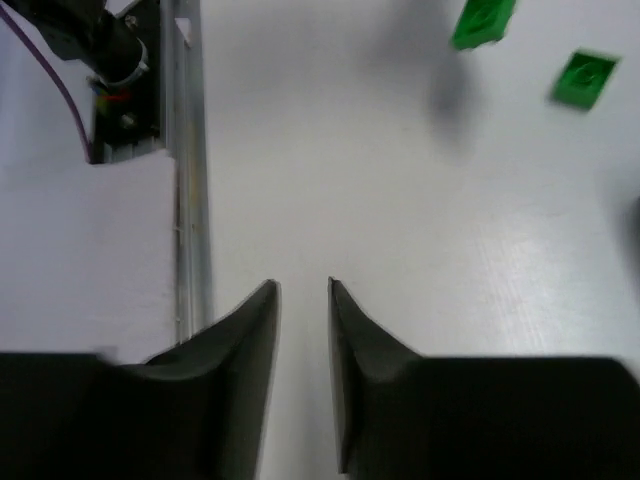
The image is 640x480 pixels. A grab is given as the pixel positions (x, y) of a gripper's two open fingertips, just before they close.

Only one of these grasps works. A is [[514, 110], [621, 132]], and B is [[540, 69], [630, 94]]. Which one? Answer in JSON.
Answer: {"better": "B", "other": "misses"}

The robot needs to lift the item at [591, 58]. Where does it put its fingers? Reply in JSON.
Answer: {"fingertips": [[583, 42], [588, 122]]}

